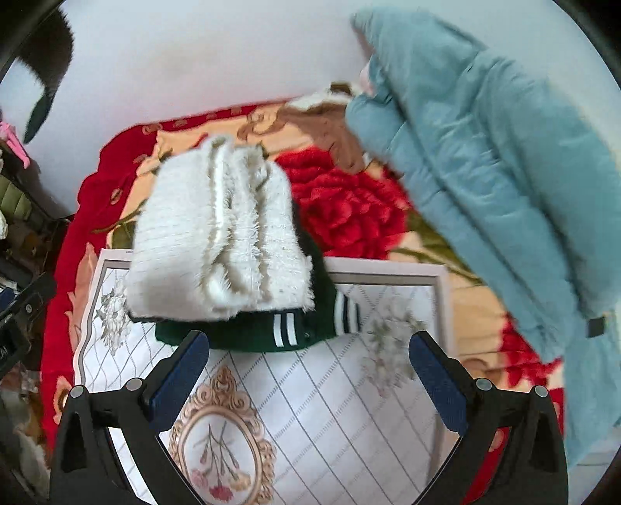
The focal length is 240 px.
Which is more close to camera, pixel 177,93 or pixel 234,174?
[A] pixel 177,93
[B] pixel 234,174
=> [B]
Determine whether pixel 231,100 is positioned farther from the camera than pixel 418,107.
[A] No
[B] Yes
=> [B]
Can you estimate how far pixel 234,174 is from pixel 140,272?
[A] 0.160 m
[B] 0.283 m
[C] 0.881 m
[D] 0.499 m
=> [A]
